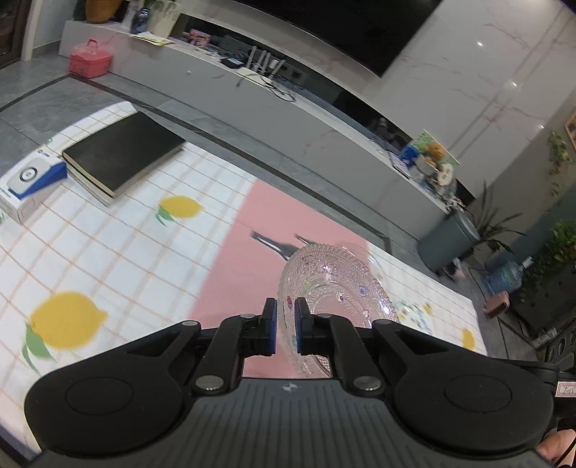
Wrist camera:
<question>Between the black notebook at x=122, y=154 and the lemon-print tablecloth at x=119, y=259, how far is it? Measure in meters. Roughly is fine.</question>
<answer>0.19 meters</answer>
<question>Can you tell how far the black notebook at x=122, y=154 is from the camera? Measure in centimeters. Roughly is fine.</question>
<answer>37 centimeters</answer>
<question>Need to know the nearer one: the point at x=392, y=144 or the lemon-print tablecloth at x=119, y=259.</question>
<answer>the lemon-print tablecloth at x=119, y=259</answer>
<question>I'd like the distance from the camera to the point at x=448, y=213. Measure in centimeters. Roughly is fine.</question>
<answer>158 centimeters</answer>
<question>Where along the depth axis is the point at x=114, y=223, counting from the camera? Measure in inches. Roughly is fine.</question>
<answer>13 inches</answer>
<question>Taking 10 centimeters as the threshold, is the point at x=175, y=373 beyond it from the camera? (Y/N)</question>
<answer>N</answer>
